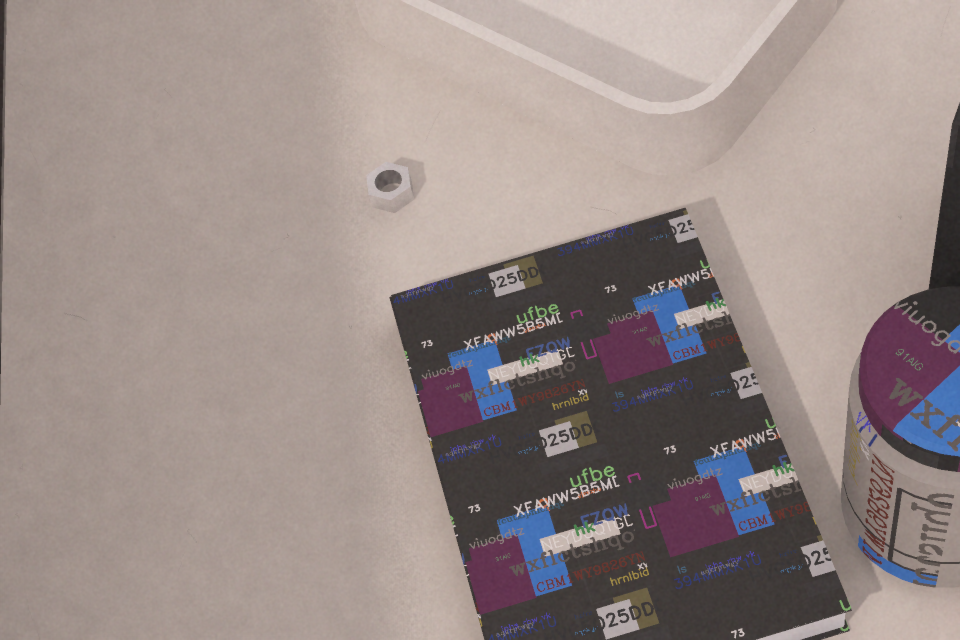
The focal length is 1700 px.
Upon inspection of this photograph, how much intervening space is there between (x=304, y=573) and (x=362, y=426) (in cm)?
6.9

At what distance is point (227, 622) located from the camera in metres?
0.674

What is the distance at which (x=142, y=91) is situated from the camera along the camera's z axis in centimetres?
83.3

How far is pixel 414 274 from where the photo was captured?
2.465 ft

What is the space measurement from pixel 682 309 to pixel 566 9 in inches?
7.58

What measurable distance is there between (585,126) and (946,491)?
265mm

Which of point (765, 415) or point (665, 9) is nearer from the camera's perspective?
point (765, 415)

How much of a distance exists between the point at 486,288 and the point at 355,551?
0.404ft

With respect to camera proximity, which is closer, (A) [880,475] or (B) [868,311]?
(A) [880,475]

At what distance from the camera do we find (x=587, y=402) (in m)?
0.681

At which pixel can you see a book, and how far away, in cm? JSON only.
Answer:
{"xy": [613, 449], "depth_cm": 66.8}

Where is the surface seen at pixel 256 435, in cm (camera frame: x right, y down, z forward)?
(-9.4, 4.9, 71.9)

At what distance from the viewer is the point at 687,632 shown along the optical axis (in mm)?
623

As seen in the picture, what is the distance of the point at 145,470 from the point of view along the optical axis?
2.353ft

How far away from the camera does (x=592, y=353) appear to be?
2.272 ft

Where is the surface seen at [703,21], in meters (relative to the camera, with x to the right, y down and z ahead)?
(0.105, -0.140, 0.801)

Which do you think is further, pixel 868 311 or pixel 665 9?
pixel 665 9

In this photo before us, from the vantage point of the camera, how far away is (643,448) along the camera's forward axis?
0.666 metres
